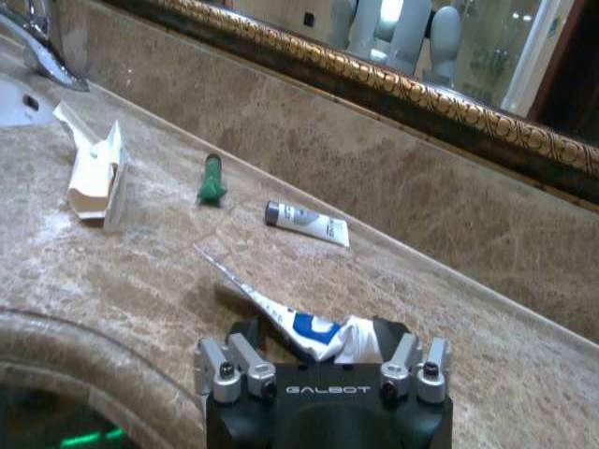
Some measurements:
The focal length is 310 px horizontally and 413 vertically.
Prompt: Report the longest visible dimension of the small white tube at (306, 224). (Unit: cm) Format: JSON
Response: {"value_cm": 11.7}

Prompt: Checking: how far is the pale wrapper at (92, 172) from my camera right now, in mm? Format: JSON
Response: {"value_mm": 301}

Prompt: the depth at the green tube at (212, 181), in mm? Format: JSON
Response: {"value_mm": 378}

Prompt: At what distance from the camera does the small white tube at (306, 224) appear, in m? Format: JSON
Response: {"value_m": 0.389}

